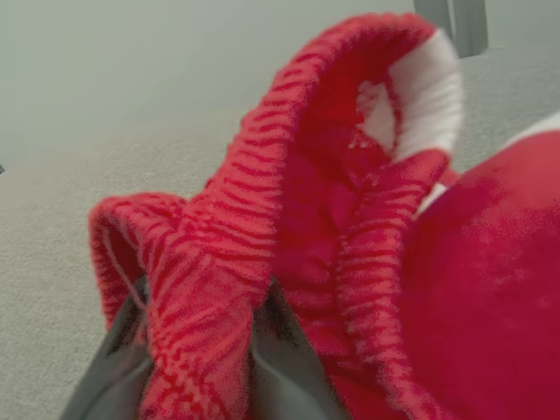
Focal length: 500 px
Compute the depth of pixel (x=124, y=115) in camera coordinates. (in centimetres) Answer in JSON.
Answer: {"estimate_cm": 91.7}
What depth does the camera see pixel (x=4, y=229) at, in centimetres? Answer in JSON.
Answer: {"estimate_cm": 42.0}
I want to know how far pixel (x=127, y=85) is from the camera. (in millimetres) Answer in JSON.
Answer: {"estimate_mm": 874}
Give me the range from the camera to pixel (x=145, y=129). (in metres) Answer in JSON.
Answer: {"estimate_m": 0.505}
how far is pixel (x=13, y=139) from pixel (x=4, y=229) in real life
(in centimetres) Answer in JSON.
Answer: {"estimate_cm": 76.9}
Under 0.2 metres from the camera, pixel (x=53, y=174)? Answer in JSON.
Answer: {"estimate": false}
